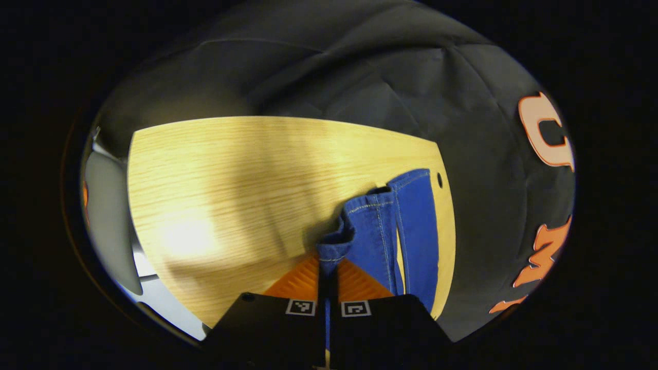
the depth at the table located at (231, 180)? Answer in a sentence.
The table located at (231, 180) sits 12.4 centimetres from the camera.
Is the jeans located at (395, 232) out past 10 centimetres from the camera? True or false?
true
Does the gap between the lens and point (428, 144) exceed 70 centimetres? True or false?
false
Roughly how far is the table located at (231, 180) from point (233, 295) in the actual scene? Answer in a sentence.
The table located at (231, 180) and point (233, 295) sit about 12.0 centimetres from each other.
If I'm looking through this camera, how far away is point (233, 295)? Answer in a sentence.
Point (233, 295) is at a depth of 9.9 centimetres.
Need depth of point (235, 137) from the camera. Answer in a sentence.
The distance from the camera to point (235, 137) comes out to 12.9 centimetres.
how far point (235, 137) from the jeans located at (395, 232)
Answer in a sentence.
The direct distance between point (235, 137) and the jeans located at (395, 232) works out to 25.6 centimetres.
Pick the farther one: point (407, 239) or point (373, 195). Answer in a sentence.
Between point (407, 239) and point (373, 195), the object deeper in the scene is point (407, 239).
